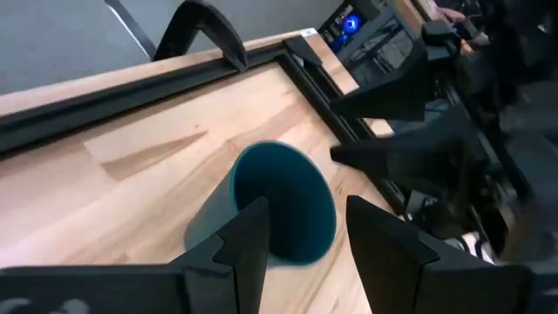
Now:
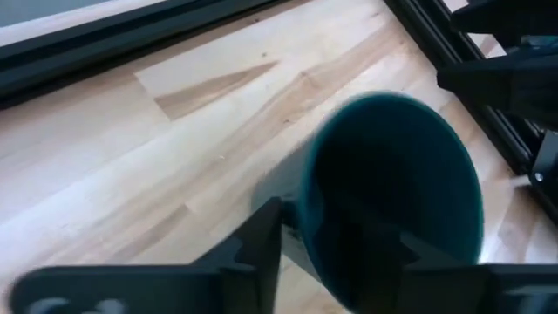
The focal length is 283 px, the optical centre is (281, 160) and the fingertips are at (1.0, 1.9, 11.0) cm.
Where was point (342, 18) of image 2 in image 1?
[260, 96]
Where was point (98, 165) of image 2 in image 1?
[46, 223]
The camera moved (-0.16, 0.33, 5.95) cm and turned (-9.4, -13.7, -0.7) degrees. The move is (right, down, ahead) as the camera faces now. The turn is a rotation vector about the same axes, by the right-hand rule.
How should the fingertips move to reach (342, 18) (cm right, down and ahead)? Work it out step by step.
Same point in image 1: (260, 96)
Lens distortion: small
Without the rotation = (260, 96) rotated by (9.4, 13.7, 0.7) degrees = (330, 44)
Shift in y = 44 - 18 = 26 px
Pixels from centre = 44 - 160 = -116 px
Depth = (focal length * move down - pixels from centre * move ahead) / shift = (283 * 0.33 - (-116) * 5.95) / 26 = (93.39 - (-690.2)) / 26 = 783.59 / 26 = 30.1 cm
Right of the camera = (x - centre x) * depth / focal length = (342 - 281) * 30.1 / 283 = 6.5 cm
Down from the camera = (y - centre y) * depth / focal length = (18 - 160) * 30.1 / 283 = -15.1 cm
Offset = (right, down, depth) - fingertips = (6.5, -15.1, 30.1) - (1.0, 1.9, 11.0) = (5.5, -17.0, 19.1) cm
Between the fingers? no
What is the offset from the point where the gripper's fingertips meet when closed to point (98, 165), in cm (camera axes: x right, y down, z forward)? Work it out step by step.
Same point in image 1: (46, 223)
Lens distortion: small
Without the rotation = (46, 223) rotated by (9.4, 13.7, 0.7) degrees = (146, 168)
Shift in x = 146 - 98 = 48 px
Pixels from centre = 146 - 281 = -135 px
Depth = (focal length * move right - pixels from centre * move ahead) / shift = (283 * (-0.16) - (-135) * 5.95) / 48 = (-45.28 - (-803.25)) / 48 = 757.97 / 48 = 15.8 cm
Right of the camera ≈ -10.4 cm
Down from the camera ≈ 0.3 cm
Offset = (right, down, depth) - fingertips = (-10.4, 0.3, 15.8) - (1.0, 1.9, 11.0) = (-11.4, -1.6, 4.8) cm
Between the fingers? no
